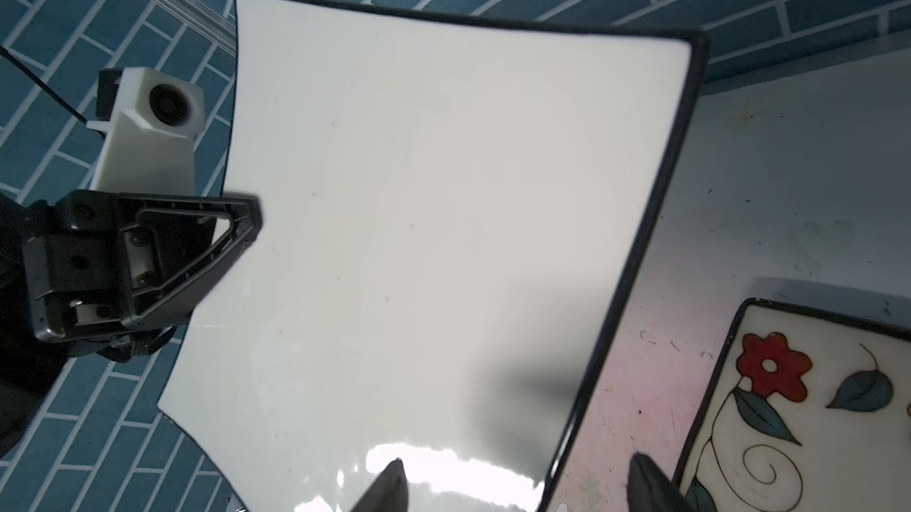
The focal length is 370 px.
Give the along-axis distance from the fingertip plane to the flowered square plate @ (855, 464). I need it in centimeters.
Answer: It's 7.6 centimeters.
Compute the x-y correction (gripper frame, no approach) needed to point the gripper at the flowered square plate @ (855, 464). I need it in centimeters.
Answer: It's 19.1 centimeters right and 9.9 centimeters down in the gripper's frame.
